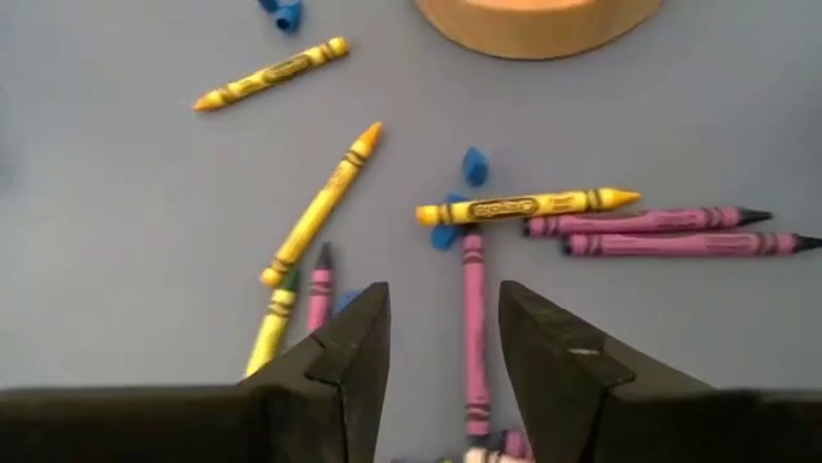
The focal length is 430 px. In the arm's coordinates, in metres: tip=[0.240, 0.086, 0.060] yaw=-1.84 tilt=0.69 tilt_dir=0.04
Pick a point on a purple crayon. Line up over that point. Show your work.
Purple crayon: at (474, 323)
Spot straight below the gripper: (476, 323)
Offset right in the picture ≈ -0.001 m
Offset up in the picture ≈ 0.000 m
Picture right, in the arm's axes = (cos(yaw), sin(yaw)) = (cos(-1.84), sin(-1.84)) = (-0.266, -0.964)
Picture up, in the arm's axes = (-sin(yaw), cos(yaw)) = (0.964, -0.266)
Move = offset right · picture right + offset up · picture up = -0.001 · (-0.266, -0.964) + 0.000 · (0.964, -0.266) = (0.000, 0.001) m
New position = tip + move = (0.240, 0.086) + (0.000, 0.001) = (0.240, 0.087) m
Length of the move = √(0.000² + 0.001²) = 0.001 m
Already lined up (within 0.02 m)? 0.001 < 0.02, so yes
